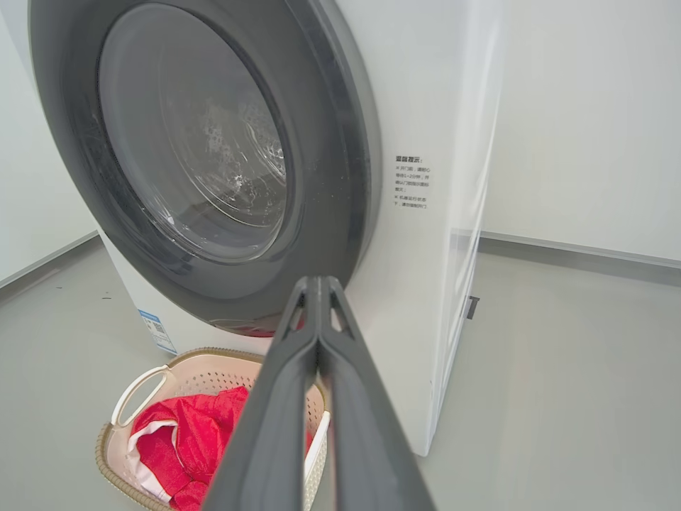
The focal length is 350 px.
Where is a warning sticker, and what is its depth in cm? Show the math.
Location: (413, 171)
Edges: (410, 209), (414, 156)
Size in pixels = √((414 - 410)² + (209 - 156)²) = 53 px
Physical size ≈ 5.0 cm
Depth = focal length · physical size / size in pixels = 350 · 5.0 / 53 = 33.0 cm
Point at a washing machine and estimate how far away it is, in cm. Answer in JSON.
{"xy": [306, 103], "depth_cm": 30.4}
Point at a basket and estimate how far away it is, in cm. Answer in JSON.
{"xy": [211, 370], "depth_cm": 65.1}
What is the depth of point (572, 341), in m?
0.761
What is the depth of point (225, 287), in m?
0.505
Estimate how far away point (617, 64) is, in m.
0.671
